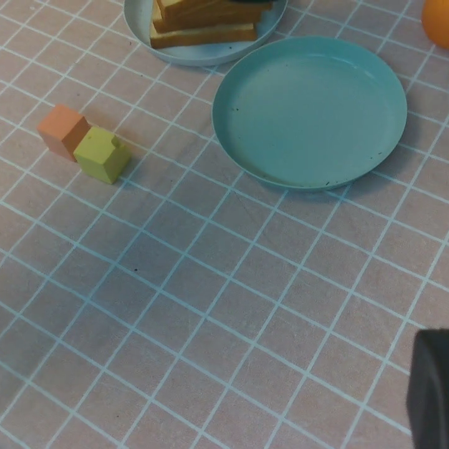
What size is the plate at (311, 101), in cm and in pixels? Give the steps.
True size ≈ 19.0 cm
Edge pixels: (212, 113), (406, 113)
Apparent size = 406 - 212 = 194 px
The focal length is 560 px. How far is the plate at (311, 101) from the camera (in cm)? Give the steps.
Distance from the camera = focal length * true size / apparent size = 560 * 19.0 / 194 = 54.8 cm
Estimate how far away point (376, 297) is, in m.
0.477
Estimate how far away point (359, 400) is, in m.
0.438
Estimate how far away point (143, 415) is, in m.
0.449
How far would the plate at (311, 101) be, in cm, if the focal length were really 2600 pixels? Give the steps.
Distance from the camera = focal length * true size / apparent size = 2600 * 19.0 / 194 = 254.6 cm
